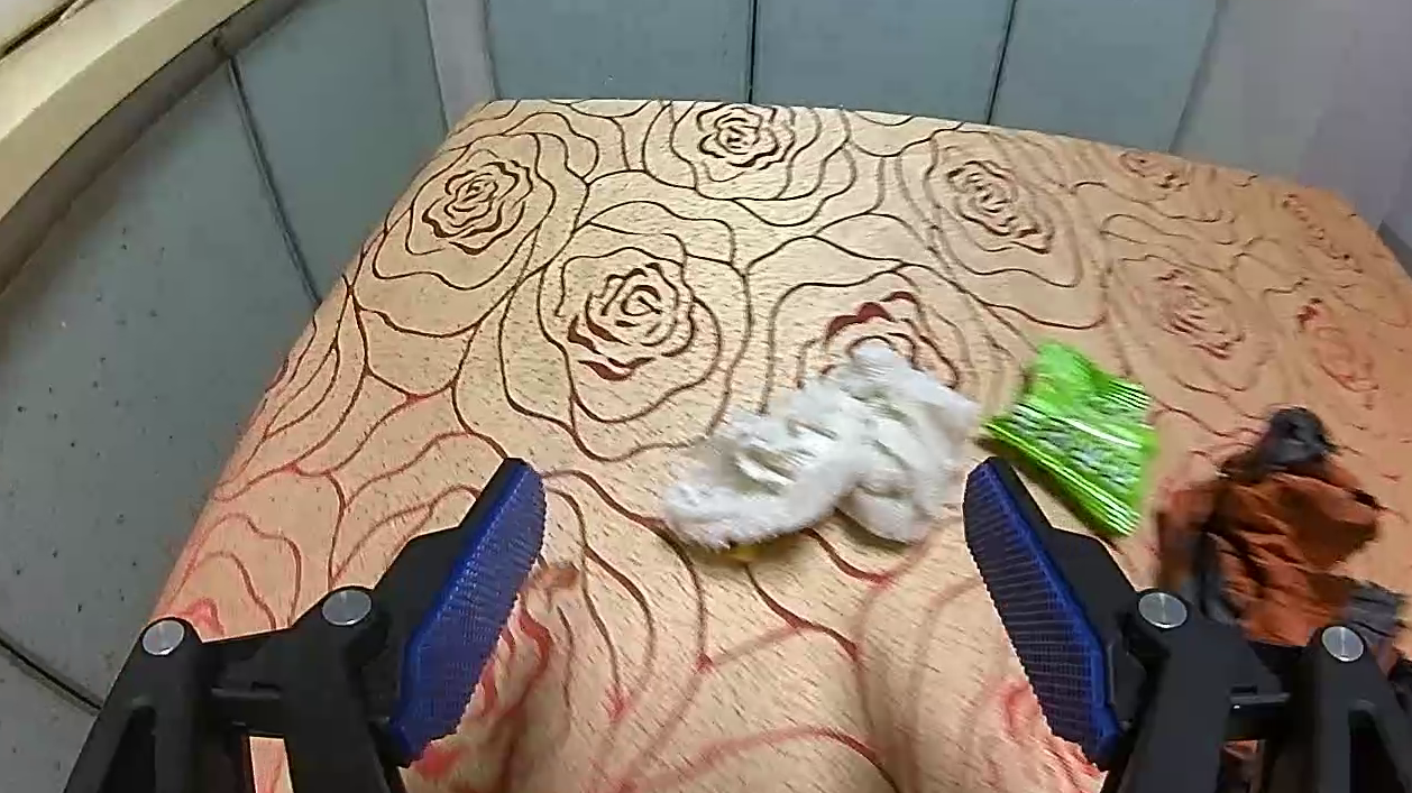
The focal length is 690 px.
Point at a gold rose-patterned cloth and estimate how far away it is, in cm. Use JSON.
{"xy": [790, 777], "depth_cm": 14.3}
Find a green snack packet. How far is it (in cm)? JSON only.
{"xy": [1076, 418], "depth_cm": 20.3}
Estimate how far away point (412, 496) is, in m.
0.20
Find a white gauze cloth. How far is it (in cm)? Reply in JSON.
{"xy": [871, 439], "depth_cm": 18.1}
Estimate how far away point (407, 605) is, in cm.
7.3
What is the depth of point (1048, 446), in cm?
20.4
